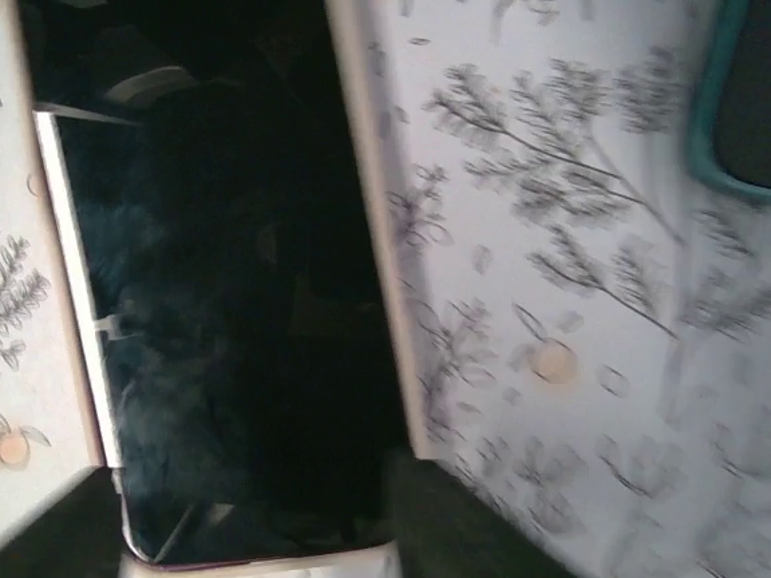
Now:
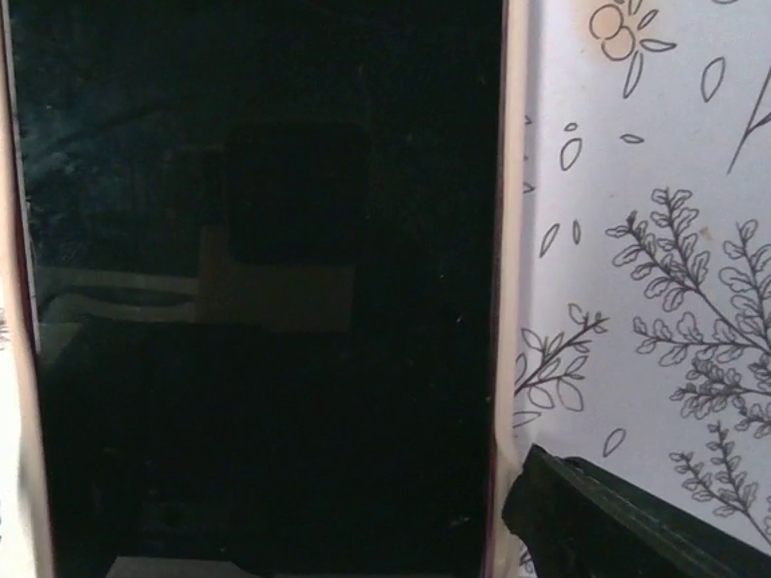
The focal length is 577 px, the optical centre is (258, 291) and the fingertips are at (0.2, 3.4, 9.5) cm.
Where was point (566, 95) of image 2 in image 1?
[364, 25]
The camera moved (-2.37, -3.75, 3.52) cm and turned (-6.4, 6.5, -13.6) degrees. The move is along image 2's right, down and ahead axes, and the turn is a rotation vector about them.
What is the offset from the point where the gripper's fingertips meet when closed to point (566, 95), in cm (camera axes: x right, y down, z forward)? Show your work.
Same point in image 1: (364, 25)
Lens distortion: small
Without the rotation = (364, 25) rotated by (6.4, -6.5, 13.6) degrees = (371, -24)
Shift in x = 371 - 566 = -195 px
Pixels from centre = 371 - 258 = 113 px
Depth = (focal length * move right - pixels from centre * move ahead) / shift = (577 * (-2.37) - 113 * 3.52) / (-195) = (-1367.49 - 397.76) / (-195) = -1765.25 / (-195) = 9.1 cm
Right of the camera = (x - centre x) * depth / focal length = (566 - 258) * 9.1 / 577 = 4.9 cm
Down from the camera = (y - centre y) * depth / focal length = (95 - 291) * 9.1 / 577 = -3.1 cm
Offset = (right, down, depth) - fingertips = (4.9, -3.1, 9.1) - (0.2, 3.4, 9.5) = (4.7, -6.5, -0.4) cm
Would the fingertips close on that exact spot? no
